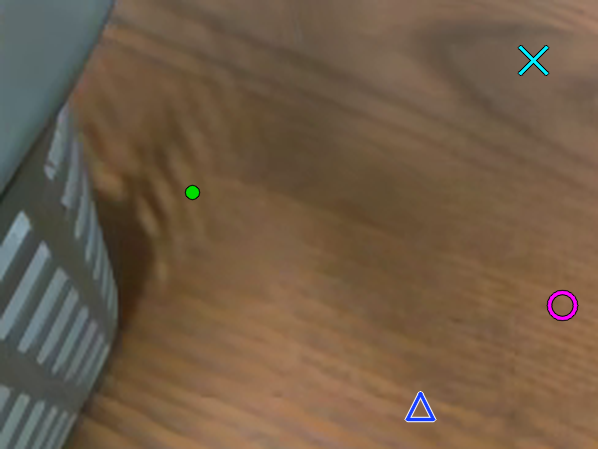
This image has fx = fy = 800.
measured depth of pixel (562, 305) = 399 mm
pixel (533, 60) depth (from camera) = 446 mm
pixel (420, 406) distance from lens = 380 mm
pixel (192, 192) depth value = 413 mm
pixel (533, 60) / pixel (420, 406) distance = 203 mm
